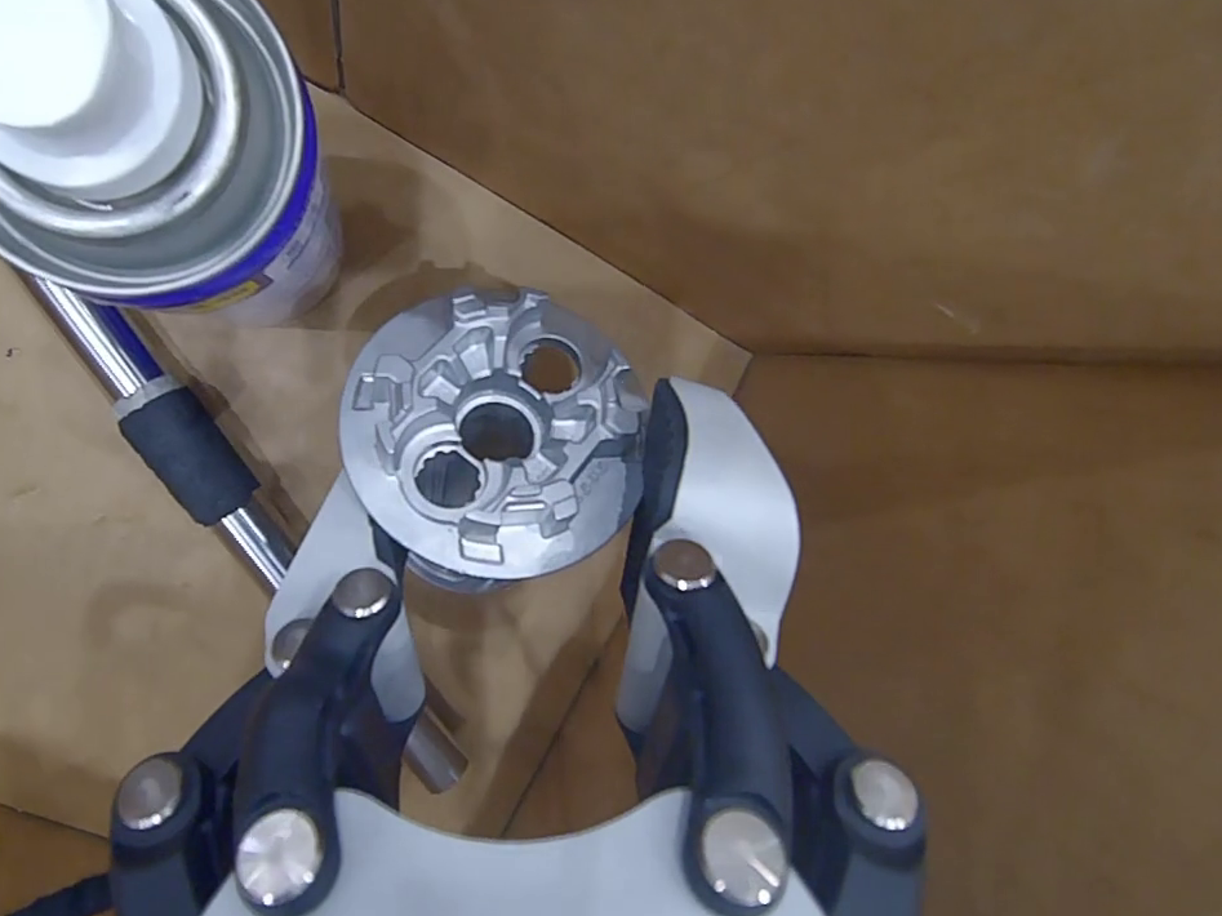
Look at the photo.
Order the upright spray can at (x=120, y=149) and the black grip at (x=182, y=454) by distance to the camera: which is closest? the upright spray can
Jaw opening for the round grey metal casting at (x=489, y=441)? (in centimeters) around 5.2 cm
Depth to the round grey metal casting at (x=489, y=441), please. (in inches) around 4.4 in
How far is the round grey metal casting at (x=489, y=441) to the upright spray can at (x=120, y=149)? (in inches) around 2.7 in
